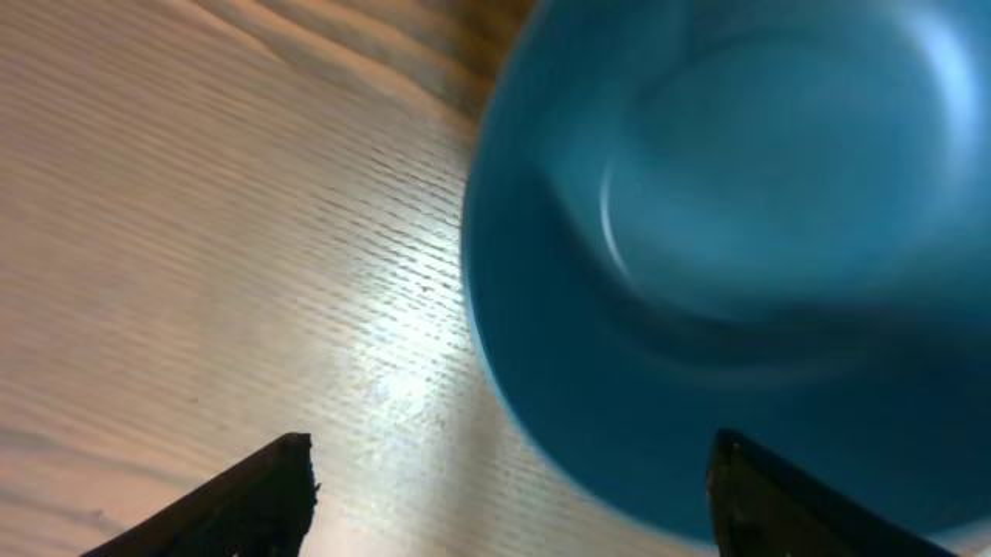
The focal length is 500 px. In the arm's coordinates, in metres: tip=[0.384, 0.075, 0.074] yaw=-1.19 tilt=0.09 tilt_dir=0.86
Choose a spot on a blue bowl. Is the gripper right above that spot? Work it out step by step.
Blue bowl: at (779, 341)
Spot straight below the gripper: (505, 288)
Offset right in the picture: about 0.092 m
Offset up in the picture: about -0.014 m
Picture right, in the arm's axes = (cos(yaw), sin(yaw)) = (cos(-1.19), sin(-1.19)) = (0.372, -0.928)
Picture up, in the arm's axes = (-sin(yaw), cos(yaw)) = (0.928, 0.372)
Move = offset right * picture right + offset up * picture up = 0.092 * (0.372, -0.928) + (-0.014) * (0.928, 0.372) = (0.021, -0.091) m
Target = tip + move = (0.384, 0.075) + (0.021, -0.091) = (0.405, -0.016) m
Length of the move = sqrt(0.021^2 + (-0.091)^2) = 0.093 m
Lined up (within 0.02 m)? 0.093 >= 0.02, so no
